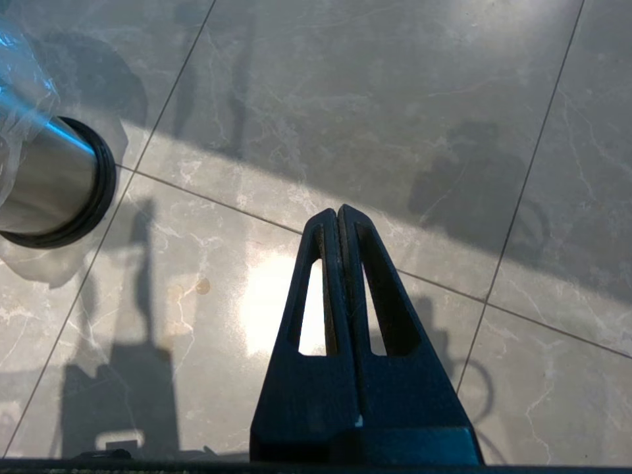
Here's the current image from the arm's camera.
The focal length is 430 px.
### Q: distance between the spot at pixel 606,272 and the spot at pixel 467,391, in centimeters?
Close to 26.4 centimeters.

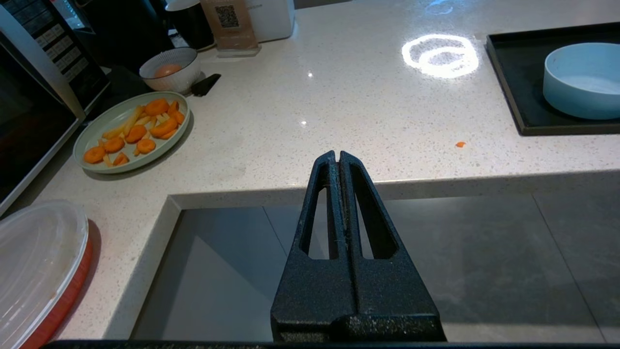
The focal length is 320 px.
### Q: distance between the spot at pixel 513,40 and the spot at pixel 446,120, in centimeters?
Close to 23.9 centimeters.

